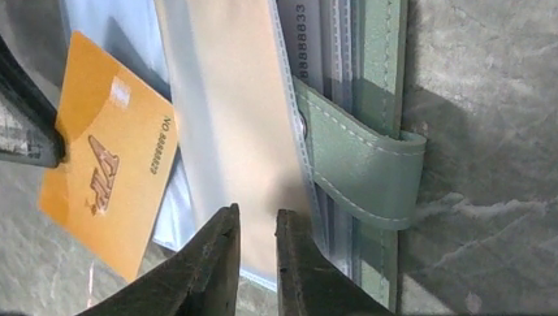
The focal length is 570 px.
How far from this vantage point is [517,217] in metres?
0.119

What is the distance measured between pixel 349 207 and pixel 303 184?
0.049ft

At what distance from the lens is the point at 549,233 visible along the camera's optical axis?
0.115 metres

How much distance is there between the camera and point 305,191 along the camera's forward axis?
0.146 metres

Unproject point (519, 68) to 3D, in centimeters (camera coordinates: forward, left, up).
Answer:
(11.0, -4.7, 1.8)

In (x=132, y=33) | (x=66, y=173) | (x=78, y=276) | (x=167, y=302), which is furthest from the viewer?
(x=78, y=276)

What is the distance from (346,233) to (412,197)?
28mm

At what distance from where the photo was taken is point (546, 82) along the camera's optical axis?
10.7 cm

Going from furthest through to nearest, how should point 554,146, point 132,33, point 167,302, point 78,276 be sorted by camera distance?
point 78,276, point 132,33, point 554,146, point 167,302

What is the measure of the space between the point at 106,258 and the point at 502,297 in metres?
0.159

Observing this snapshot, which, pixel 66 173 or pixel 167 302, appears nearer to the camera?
pixel 167 302

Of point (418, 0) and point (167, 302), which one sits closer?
point (167, 302)

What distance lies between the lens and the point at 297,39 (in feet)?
0.463

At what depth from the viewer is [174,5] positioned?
157mm

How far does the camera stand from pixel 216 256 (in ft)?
0.349

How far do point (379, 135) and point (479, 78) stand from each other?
2.5cm

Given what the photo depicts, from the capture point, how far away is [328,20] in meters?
0.133

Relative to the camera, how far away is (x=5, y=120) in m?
0.211

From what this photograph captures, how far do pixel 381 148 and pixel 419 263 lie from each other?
0.109ft

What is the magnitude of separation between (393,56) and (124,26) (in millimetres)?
103

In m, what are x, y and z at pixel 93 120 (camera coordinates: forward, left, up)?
(0.202, 0.067, 0.014)

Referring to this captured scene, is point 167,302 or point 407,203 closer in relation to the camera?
point 167,302

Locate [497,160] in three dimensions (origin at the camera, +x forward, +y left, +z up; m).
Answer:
(0.118, -0.046, -0.001)
